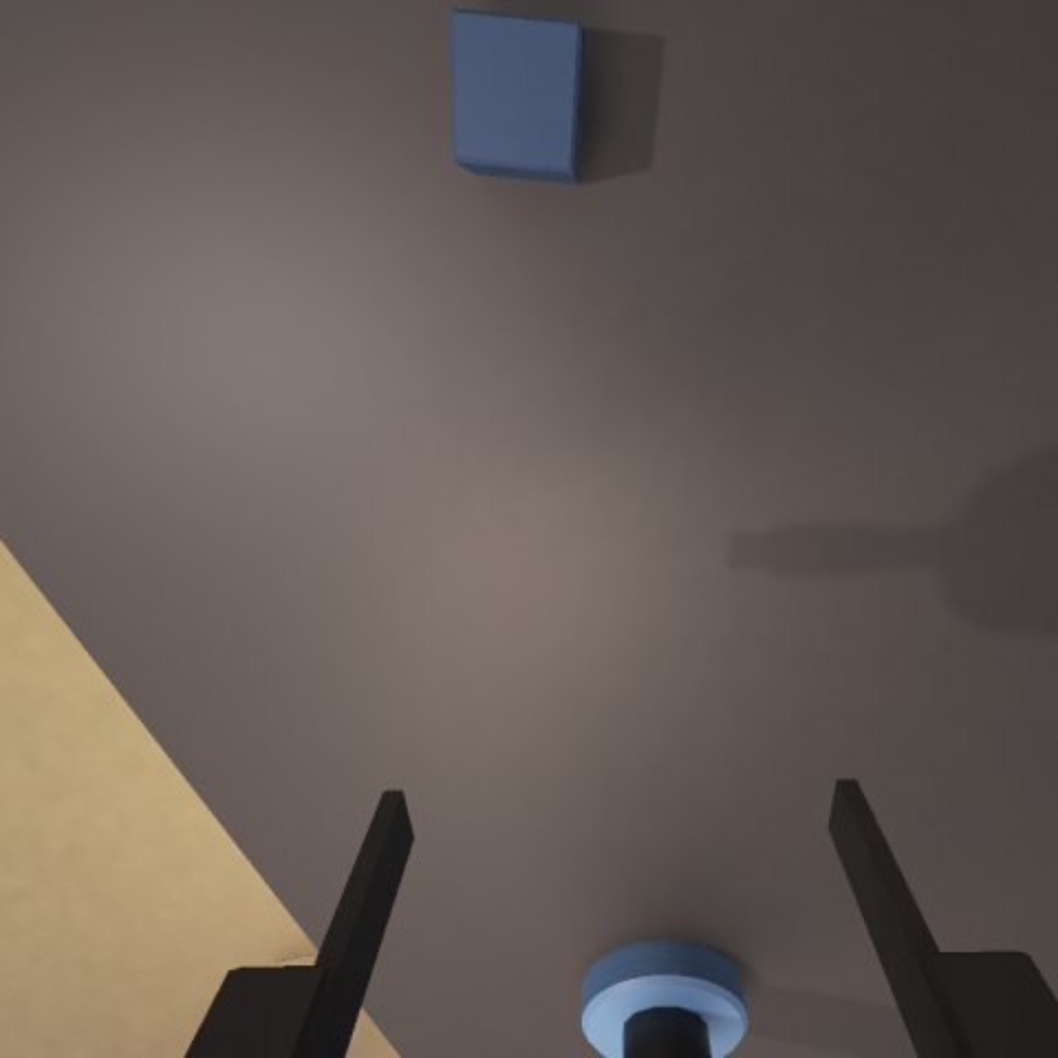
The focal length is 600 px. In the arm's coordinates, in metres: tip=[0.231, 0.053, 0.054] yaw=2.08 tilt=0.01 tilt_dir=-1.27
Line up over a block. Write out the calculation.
Block: at (516, 95)
Where the gripper would land: (614, 548)
Gap right in the image ≈ -0.019 m
Gap up in the image ≈ 0.133 m
Image right, in the arm's axes = (cos(yaw), sin(yaw)) = (cos(2.08), sin(2.08)) = (-0.487, 0.873)
Image up, in the arm's axes = (-sin(yaw), cos(yaw)) = (-0.873, -0.487)
Move = gap right * image right + gap up * image up = -0.019 * (-0.487, 0.873) + 0.133 * (-0.873, -0.487) = (-0.107, -0.081) m
Target = tip + move = (0.231, 0.053) + (-0.107, -0.081) = (0.124, -0.028) m
Length of the move = sqrt((-0.107)^2 + (-0.081)^2) = 0.134 m
Already lined up (within 0.02 m)? 0.134 >= 0.02, so no
